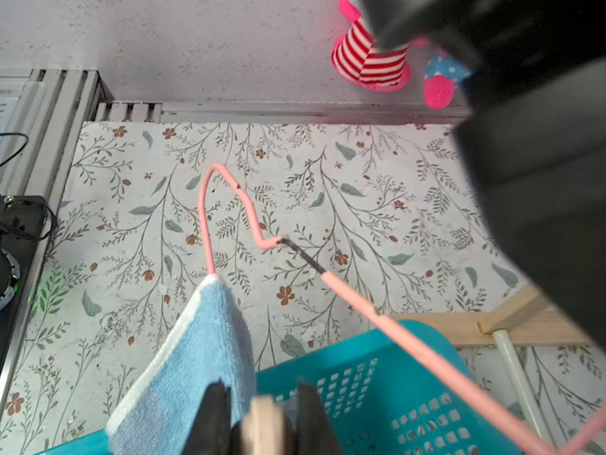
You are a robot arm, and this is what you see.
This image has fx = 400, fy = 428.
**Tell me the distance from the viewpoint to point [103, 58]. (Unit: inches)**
20.9 inches

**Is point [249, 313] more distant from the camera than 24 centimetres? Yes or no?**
yes

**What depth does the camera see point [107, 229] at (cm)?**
42.8 centimetres

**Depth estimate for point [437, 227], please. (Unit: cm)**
50.1 centimetres

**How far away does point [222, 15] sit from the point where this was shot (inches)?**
19.9 inches

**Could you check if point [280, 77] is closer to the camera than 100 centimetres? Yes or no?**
yes

